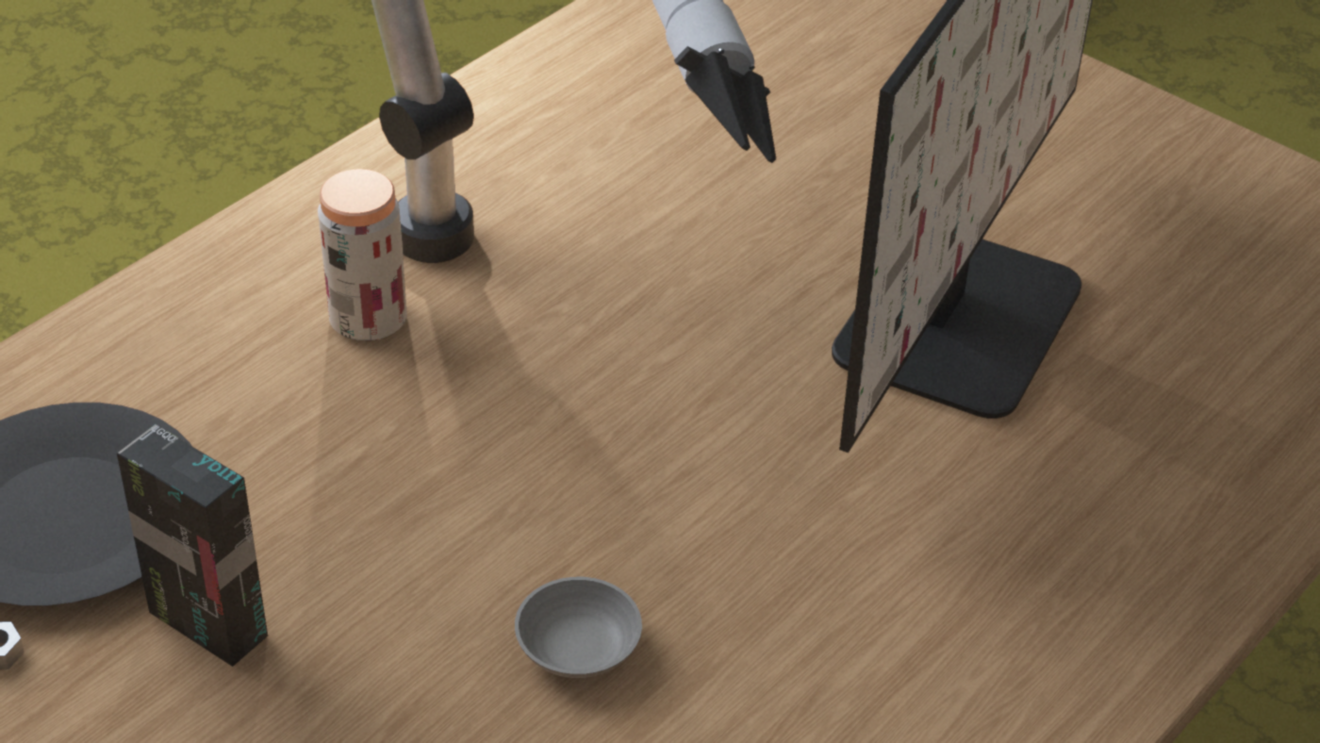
Query: From where this photo was taken, how far away is the jar at <362, 255>?
Result: approximately 1.82 m
Query: Range to the surface at <780, 641>?
Result: approximately 1.65 m
Query: Work out which of the monitor at <946, 204> and the surface at <8, 329> is closer to the camera.
Result: the monitor at <946, 204>
Query: please estimate depth for the bowl at <578, 626>
Result: approximately 1.66 m
Query: depth of the box at <194, 543>
Result: approximately 1.55 m
Query: what is distance of the surface at <121, 734> to the camera
Result: approximately 1.57 m
